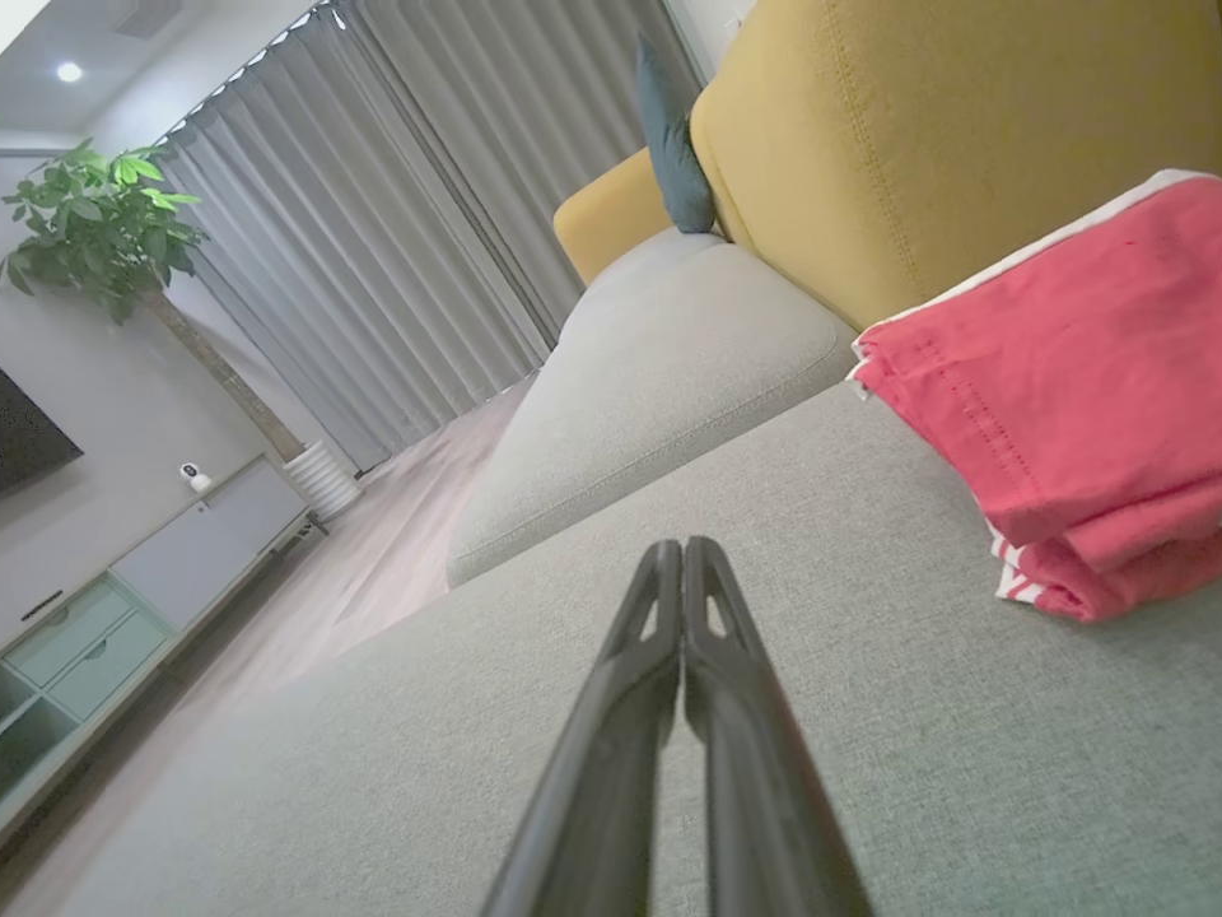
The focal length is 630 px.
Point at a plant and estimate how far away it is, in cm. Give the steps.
Location: (102, 217)
Endpoints: (16, 288), (166, 184)
Size in pixels = sqrt((166 - 16)^2 + (288 - 184)^2) = 183 px
True size: about 80.2 cm
Distance from the camera = focal length * true size / size in pixels = 630 * 80.2 / 183 = 276.1 cm
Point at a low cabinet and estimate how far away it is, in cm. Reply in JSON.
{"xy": [78, 613], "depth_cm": 193.0}
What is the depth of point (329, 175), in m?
3.37
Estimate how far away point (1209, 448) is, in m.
0.16
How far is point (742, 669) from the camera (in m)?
0.08
